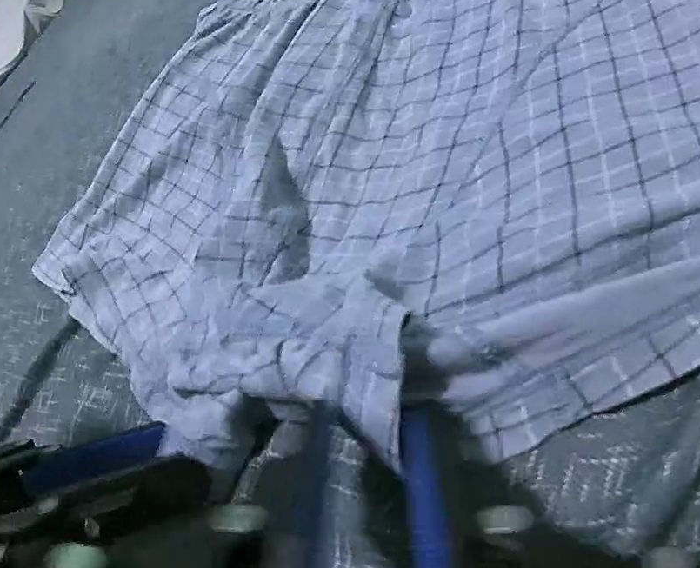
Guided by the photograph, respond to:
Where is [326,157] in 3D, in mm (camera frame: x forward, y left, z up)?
(204, 9, 49)

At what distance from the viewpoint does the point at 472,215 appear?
156 millimetres

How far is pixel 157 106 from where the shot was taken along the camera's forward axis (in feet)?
1.011

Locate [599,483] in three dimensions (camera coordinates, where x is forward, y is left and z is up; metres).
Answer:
(0.103, -0.055, -0.044)

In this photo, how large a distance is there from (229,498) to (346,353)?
0.067 metres

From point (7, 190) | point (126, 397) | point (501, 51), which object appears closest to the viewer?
point (501, 51)

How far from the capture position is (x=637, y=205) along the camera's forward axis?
0.422 ft

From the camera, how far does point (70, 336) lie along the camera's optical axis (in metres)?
0.258

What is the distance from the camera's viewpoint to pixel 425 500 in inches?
3.38

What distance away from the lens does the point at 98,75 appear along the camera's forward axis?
18.77 inches

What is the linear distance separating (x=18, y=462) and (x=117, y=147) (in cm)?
22.0

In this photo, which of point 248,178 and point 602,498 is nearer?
point 602,498

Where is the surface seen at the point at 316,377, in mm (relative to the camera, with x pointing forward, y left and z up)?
(136, 9, -24)

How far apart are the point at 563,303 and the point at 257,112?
0.535ft

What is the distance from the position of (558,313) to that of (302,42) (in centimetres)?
19.3

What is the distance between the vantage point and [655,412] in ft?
0.343

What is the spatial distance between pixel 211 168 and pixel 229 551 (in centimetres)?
21.8

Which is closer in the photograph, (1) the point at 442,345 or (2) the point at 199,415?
(1) the point at 442,345

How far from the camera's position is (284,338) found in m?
0.149

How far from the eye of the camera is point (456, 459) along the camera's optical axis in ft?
0.312

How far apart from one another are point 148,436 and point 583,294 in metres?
0.144

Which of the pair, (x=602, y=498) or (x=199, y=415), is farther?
(x=199, y=415)

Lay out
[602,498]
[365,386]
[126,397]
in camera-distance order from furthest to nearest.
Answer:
[126,397], [365,386], [602,498]
